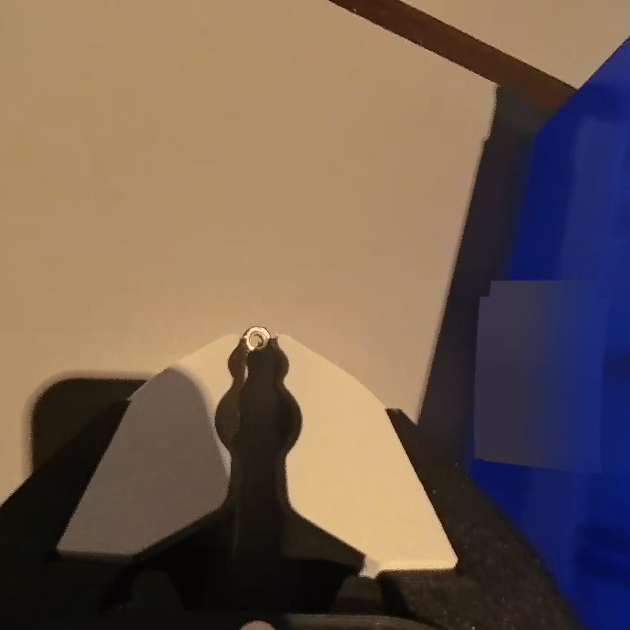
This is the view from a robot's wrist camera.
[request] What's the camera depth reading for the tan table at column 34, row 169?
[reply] 143 millimetres
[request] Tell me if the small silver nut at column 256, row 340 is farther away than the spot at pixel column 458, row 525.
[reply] yes
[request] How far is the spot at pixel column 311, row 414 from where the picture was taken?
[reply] 88 millimetres
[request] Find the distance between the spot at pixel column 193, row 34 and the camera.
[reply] 181 millimetres
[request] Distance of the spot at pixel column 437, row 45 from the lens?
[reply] 221 millimetres
